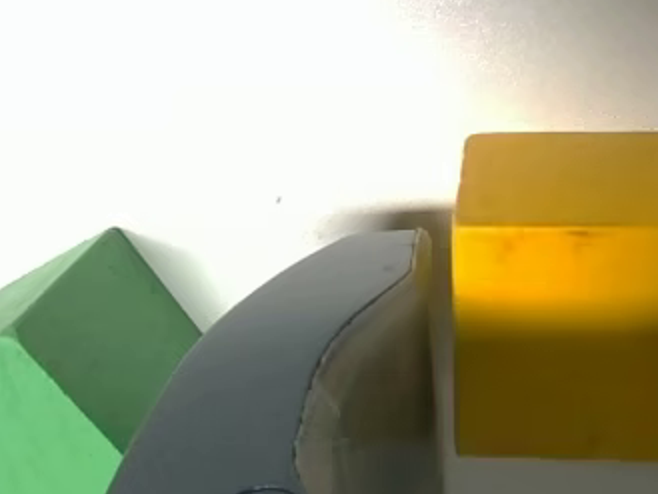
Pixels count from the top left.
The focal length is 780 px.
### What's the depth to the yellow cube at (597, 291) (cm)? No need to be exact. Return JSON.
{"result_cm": 10}

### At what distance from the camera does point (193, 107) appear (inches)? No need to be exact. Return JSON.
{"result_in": 6}

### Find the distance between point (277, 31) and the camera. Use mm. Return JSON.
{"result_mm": 137}

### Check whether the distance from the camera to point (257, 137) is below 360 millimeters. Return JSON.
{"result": true}

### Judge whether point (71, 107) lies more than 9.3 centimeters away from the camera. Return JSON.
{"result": true}

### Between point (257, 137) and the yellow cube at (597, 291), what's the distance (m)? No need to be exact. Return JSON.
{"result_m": 0.07}

